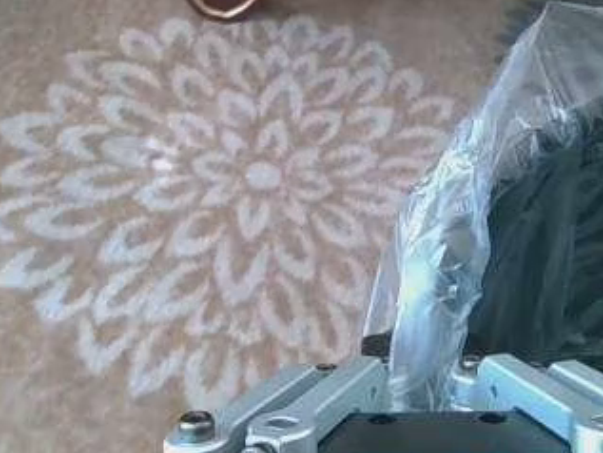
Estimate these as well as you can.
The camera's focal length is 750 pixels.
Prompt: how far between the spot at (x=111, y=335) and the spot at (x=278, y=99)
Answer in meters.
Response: 0.281

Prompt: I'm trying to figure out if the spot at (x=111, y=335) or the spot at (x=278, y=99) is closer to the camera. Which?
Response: spot at (x=111, y=335)

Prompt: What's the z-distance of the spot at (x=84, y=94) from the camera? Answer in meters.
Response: 0.705

